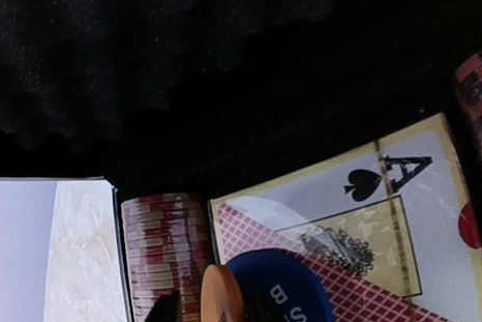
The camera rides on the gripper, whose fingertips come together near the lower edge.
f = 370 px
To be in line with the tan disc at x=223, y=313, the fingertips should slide 3 mm right.
